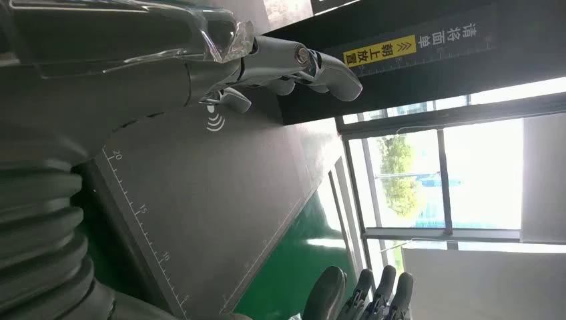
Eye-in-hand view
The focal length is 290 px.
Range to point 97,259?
Its depth is about 176 millimeters.
